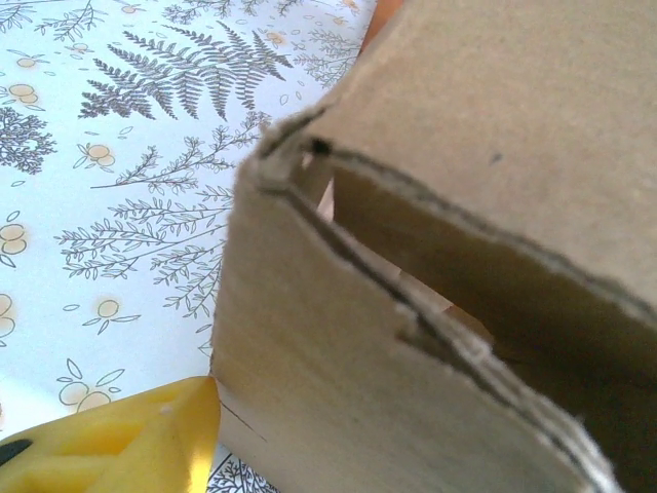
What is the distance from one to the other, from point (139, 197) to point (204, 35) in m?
0.160

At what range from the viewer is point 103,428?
0.235ft

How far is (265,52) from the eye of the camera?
312 millimetres

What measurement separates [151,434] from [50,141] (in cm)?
21.2

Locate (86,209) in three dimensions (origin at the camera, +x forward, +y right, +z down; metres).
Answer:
(0.200, -0.124, -0.019)

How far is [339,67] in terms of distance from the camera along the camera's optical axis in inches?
13.06

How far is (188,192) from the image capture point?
22.3 cm

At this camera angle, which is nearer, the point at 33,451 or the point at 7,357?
the point at 33,451

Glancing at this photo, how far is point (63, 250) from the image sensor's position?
0.186m

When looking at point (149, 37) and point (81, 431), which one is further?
point (149, 37)

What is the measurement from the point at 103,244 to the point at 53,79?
121 millimetres

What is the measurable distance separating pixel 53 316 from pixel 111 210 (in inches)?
2.36

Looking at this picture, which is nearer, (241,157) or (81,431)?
(81,431)

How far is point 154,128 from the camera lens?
24.0 cm

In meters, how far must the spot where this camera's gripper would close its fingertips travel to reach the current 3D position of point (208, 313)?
0.116

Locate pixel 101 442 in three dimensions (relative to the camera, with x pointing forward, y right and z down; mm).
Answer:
(73, -42, 36)

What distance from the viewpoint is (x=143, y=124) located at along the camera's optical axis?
0.783 ft

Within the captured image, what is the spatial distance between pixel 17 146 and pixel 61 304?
0.096 meters

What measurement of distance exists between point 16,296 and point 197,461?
0.142m

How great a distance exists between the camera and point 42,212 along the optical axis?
192mm

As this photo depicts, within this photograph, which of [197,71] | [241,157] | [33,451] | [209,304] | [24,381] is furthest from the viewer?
[197,71]

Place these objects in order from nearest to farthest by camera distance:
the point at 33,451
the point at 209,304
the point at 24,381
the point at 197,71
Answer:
1. the point at 33,451
2. the point at 24,381
3. the point at 209,304
4. the point at 197,71

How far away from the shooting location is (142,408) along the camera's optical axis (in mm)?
75

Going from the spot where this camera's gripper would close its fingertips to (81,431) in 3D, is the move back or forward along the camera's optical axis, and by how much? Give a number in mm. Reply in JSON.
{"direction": "back", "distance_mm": 25}

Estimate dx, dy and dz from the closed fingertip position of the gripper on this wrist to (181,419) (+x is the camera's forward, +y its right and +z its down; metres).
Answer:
(-0.020, -0.030, -0.002)

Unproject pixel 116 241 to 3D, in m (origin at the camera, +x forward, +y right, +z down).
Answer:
(0.196, -0.106, -0.003)
